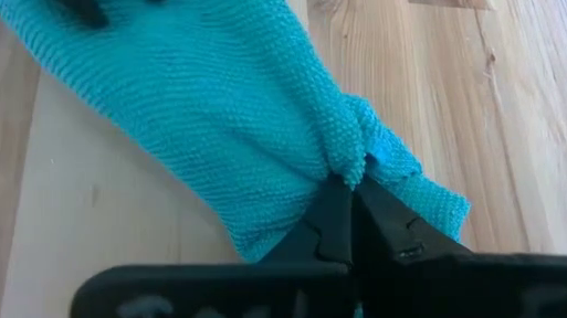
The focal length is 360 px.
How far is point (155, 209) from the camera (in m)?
0.104
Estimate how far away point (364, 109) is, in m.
0.109
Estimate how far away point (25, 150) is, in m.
0.101
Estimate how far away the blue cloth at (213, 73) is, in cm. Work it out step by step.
Physical span ≈ 5.7 cm
Endpoints: (135, 140), (290, 10)
Apparent span = √((290 - 135)² + (140 - 10)²) = 202 px
Depth = focal length × physical span / apparent span = 360 × 5.7 / 202 = 10.2 cm
